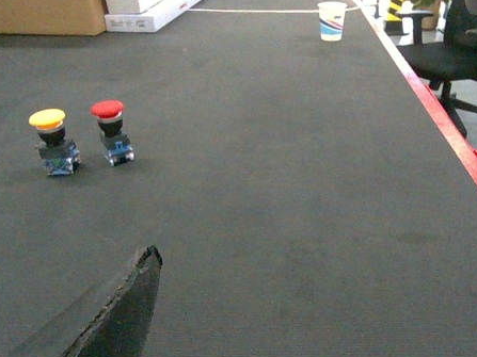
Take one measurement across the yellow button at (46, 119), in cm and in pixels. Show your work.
Real size ≈ 4.1 cm
Edges: (29, 119), (63, 119)
Size in the image = 63 - 29 = 34 px
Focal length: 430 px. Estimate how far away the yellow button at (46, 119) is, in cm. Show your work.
Distance = focal length × real size / size in the image = 430 × 4.1 / 34 = 51.9 cm
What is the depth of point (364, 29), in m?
1.229
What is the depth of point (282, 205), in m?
0.493
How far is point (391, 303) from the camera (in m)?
0.371
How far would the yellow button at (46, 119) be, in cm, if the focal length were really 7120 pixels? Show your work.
Distance = focal length × real size / size in the image = 7120 × 4.1 / 34 = 858.6 cm
